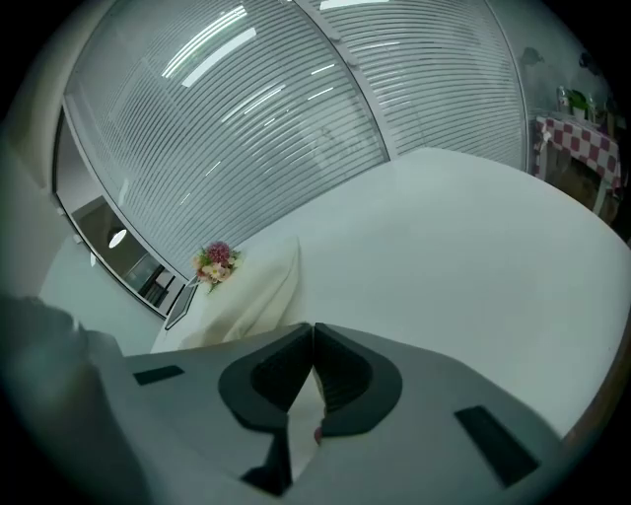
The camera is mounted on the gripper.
Looking at this photo, is the bag seen at column 258, row 287 or pixel column 240, row 321 farther from where the picture was taken? Format: JSON

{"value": "bag seen at column 258, row 287"}

I need the actual distance from the bag seen at column 258, row 287 to pixel column 214, row 147, not the on-screen one. I need it in m. Roughly is fine. Format: JSON

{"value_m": 0.47}

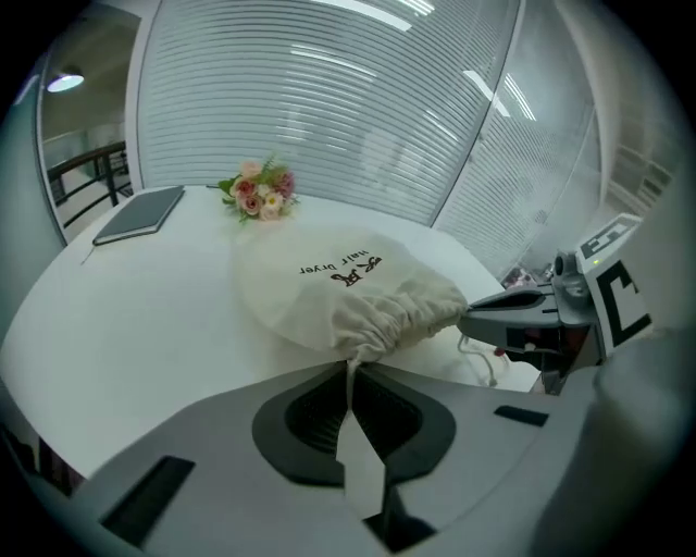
Looking at this photo, is the drawstring seen at column 350, row 370 or pixel column 287, row 139 farther from where the picture was taken? Format: JSON

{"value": "pixel column 287, row 139"}

I need the actual distance from pixel column 283, row 355 to pixel column 287, row 139, not the on-screen one. I need it in m. Roughly is fine. Format: JSON

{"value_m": 0.51}

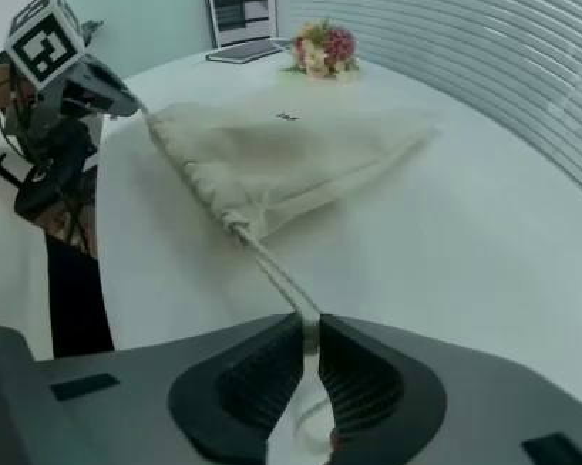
Looking at this photo, is pixel column 326, row 334 or pixel column 460, row 275 farther from where the picture was taken? Format: JSON

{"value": "pixel column 460, row 275"}

I need the actual distance from pixel column 234, row 225 to pixel column 384, row 351, not the on-screen one. I need it in m. Roughly is fine. Format: JSON

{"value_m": 0.12}

